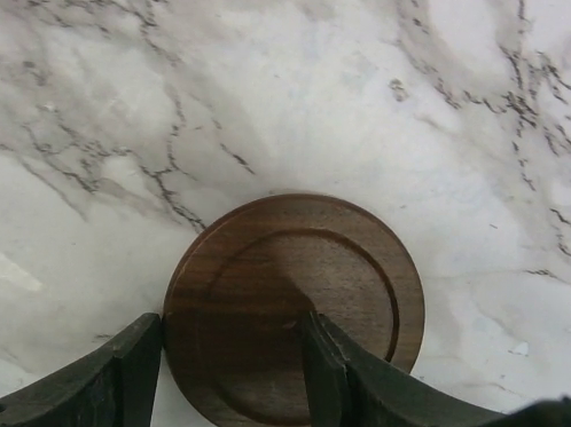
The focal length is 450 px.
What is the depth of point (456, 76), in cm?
14.6
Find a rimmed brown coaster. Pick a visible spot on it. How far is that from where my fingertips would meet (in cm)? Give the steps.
Where the fingertips would meet: at (231, 320), depth ≈ 14.9 cm
Rimmed brown coaster: at (284, 257), depth ≈ 14.7 cm
Forward = object depth - fingertip depth = 14.7 - 14.9 = -0.2 cm
Right of the fingertips ≈ 1.7 cm
Down from the fingertips ≈ -2.1 cm
Straight-line distance = √(forward² + right² + down²) = √((-0.2)² + 1.7² + (-2.1)²) = 2.7 cm
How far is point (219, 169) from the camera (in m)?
0.14
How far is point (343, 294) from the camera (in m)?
0.15
